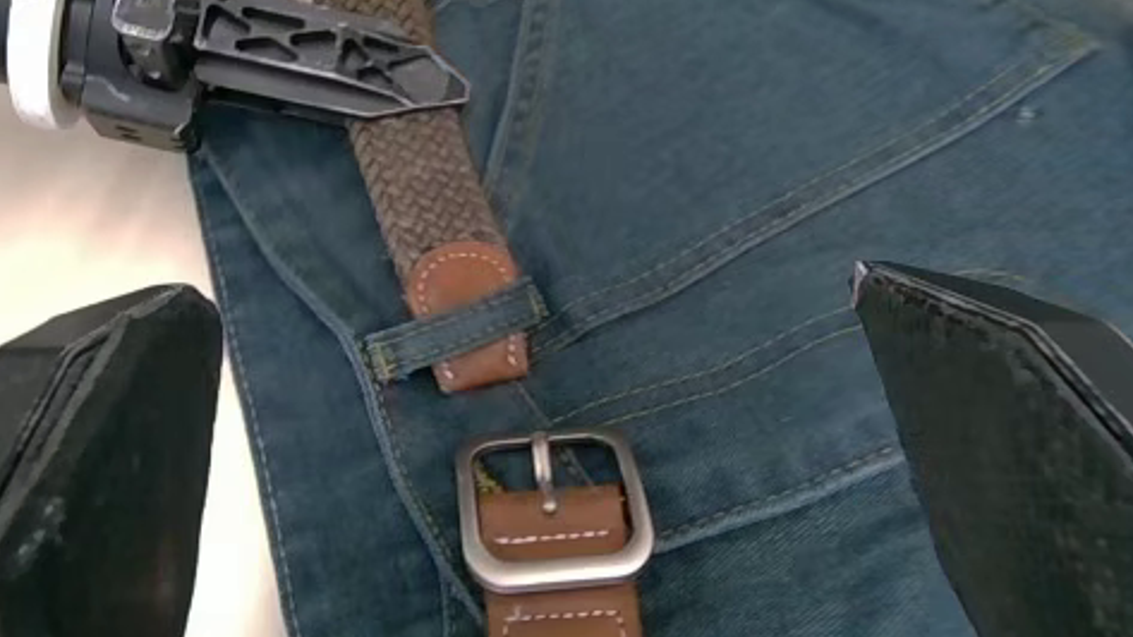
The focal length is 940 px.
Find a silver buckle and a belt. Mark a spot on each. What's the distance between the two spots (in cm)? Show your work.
Silver buckle: pixel (499, 573), depth ≈ 19.7 cm
Belt: pixel (556, 554), depth ≈ 20.2 cm
Gap across the image ≈ 1.3 cm
Depth gap = 20.2 - 19.7 = 0.5 cm
Straight-line distance = √(gap across the image² + depth gap²) = √(1.3² + 0.5²) = 1.4 cm
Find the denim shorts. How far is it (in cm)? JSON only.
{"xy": [918, 22], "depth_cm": 29.8}
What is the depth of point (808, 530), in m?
0.210
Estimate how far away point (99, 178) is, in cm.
32.3
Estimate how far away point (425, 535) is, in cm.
22.1
